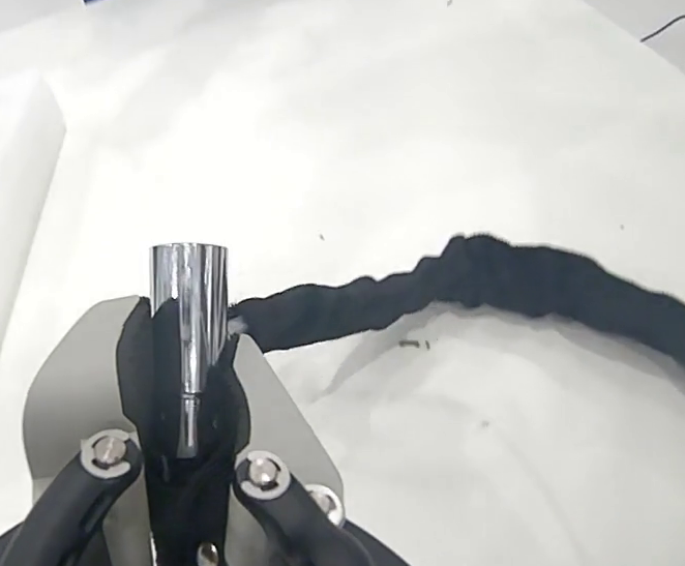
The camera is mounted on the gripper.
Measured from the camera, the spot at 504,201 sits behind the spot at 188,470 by 17.9cm.
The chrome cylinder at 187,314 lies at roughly 11.5cm from the camera.
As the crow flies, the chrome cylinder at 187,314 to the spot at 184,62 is 36.4cm.
